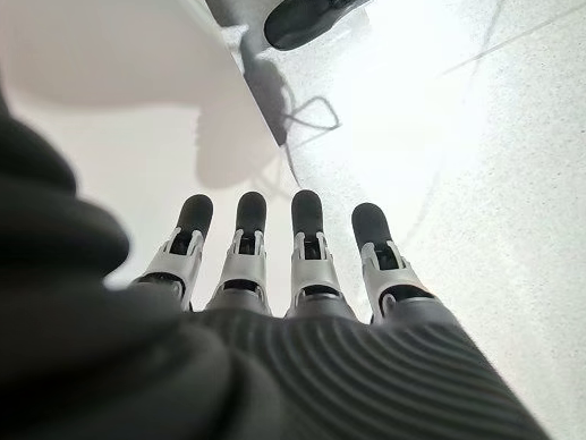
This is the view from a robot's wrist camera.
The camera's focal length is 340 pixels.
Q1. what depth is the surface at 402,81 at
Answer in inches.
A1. 21.8 in

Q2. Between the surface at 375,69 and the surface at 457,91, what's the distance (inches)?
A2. 5.0 in

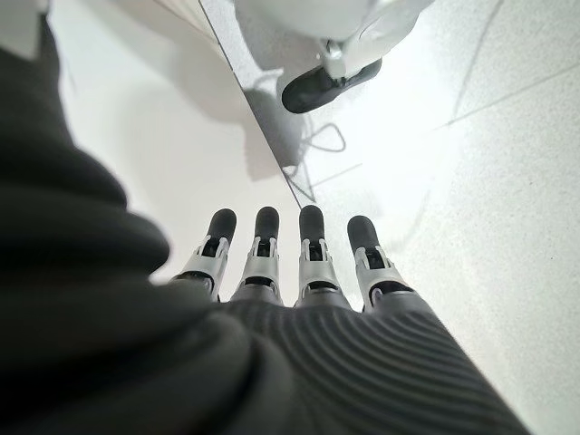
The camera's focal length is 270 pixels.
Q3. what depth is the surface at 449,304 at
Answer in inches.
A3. 23.7 in

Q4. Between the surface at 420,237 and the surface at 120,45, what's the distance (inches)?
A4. 23.9 in

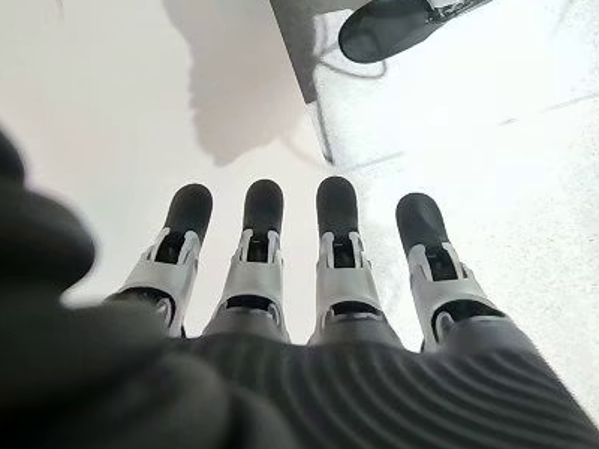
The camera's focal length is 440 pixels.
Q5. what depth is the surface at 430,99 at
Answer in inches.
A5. 22.9 in

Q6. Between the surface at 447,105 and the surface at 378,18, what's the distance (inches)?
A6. 5.6 in

